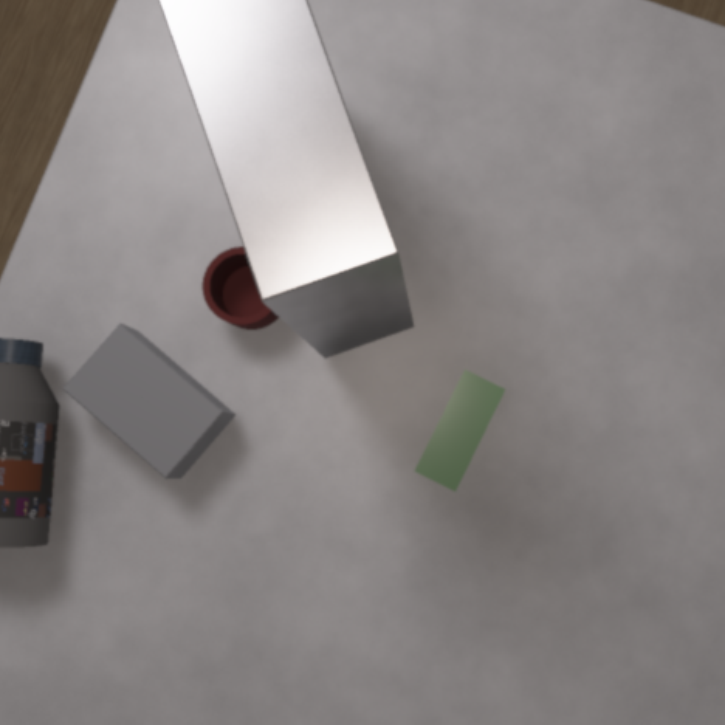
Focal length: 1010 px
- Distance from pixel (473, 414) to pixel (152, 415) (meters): 0.174
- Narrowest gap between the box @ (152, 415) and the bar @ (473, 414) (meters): 0.106
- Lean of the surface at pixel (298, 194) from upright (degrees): 90
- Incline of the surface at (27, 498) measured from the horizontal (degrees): 54
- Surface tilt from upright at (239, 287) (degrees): 90
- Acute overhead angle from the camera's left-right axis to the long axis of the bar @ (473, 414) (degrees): 63
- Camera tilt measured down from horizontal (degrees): 82
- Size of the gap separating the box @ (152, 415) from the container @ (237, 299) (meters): 0.036
